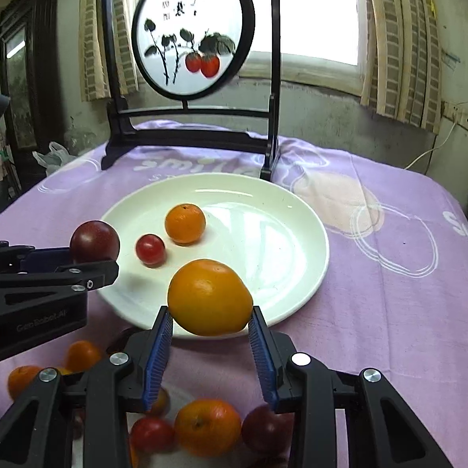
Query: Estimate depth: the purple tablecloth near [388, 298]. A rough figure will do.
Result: 8 in.
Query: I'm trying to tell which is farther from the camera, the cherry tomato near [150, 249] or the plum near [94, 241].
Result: The cherry tomato.
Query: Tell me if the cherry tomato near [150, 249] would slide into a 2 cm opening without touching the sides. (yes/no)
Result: No.
